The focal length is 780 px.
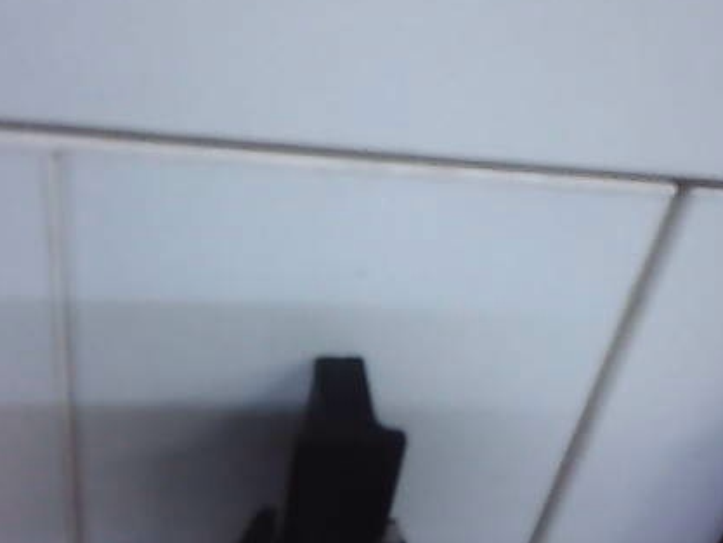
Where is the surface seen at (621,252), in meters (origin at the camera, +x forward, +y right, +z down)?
(0.100, 0.033, -0.002)

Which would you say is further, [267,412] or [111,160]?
[267,412]

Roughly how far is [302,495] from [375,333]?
0.02 m

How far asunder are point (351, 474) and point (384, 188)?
1.28 inches

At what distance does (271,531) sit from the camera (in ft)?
0.30

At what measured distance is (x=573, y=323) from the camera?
10.6 centimetres

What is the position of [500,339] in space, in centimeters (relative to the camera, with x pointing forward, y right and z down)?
(10.6, 1.9, 0.9)

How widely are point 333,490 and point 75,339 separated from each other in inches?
1.44

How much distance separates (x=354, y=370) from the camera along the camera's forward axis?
10.2 centimetres

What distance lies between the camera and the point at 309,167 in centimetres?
8.8

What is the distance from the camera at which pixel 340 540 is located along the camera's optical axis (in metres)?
0.09

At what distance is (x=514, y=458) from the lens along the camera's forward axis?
0.396 feet

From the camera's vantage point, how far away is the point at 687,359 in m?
0.11

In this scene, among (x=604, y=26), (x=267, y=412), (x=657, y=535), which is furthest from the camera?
(x=657, y=535)

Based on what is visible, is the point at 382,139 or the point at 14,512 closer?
the point at 382,139

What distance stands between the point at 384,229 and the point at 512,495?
5.6 centimetres

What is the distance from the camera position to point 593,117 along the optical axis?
88mm

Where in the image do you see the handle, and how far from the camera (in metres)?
(338, 406), 0.094 metres
